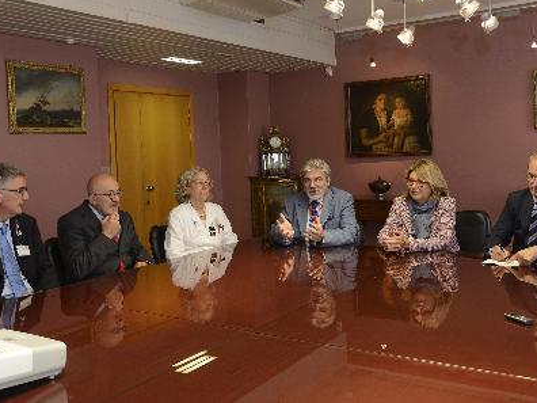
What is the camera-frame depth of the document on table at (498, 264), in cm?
276.6
